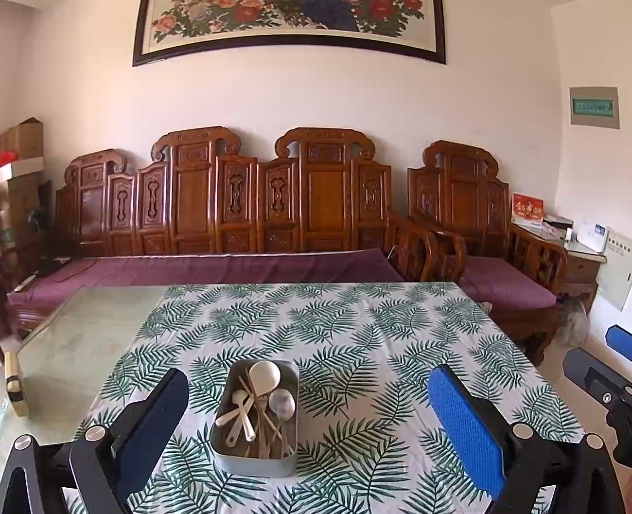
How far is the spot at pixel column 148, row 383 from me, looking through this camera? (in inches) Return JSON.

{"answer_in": 19.0}

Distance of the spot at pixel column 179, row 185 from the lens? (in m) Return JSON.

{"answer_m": 1.464}

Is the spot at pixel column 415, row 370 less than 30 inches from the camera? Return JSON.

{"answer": true}

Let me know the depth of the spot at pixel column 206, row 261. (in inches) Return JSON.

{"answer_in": 54.2}

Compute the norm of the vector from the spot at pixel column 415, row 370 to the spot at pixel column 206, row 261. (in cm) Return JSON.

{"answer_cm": 112.1}

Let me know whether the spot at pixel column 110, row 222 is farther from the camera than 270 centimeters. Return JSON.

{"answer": false}

